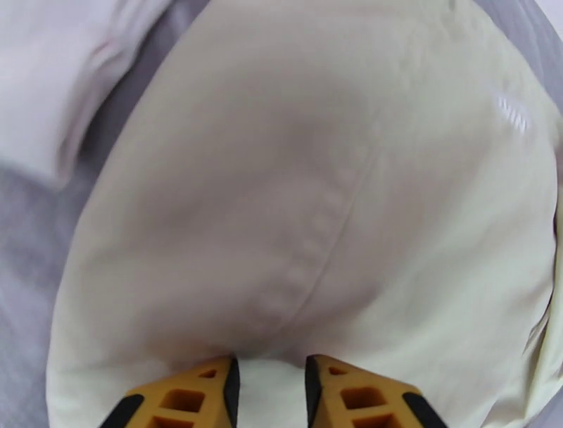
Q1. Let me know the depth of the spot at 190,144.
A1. Approx. 3.3 inches.

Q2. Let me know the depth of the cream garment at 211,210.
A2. Approx. 3.4 inches.

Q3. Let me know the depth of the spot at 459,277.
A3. Approx. 4.3 inches.

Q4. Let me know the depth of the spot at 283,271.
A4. Approx. 3.6 inches.

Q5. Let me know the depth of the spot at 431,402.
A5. Approx. 4.7 inches.

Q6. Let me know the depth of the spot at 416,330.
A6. Approx. 4.2 inches.

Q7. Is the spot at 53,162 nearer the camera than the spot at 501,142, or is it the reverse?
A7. The spot at 53,162.

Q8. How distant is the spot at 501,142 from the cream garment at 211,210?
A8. Approx. 5.3 inches.

